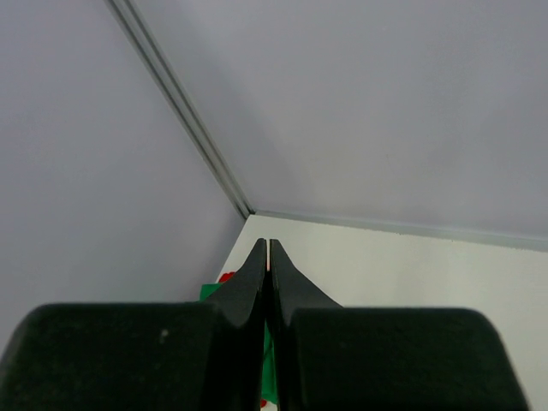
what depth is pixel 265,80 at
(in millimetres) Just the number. 549
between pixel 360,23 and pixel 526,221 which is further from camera pixel 526,221
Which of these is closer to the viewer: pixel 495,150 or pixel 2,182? pixel 2,182
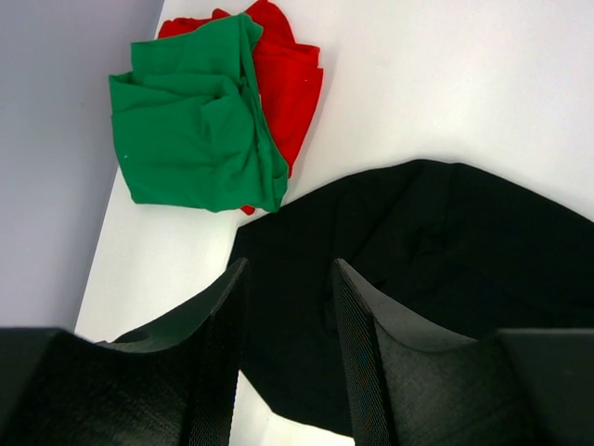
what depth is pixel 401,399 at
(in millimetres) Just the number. 61
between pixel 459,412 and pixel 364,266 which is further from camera pixel 364,266
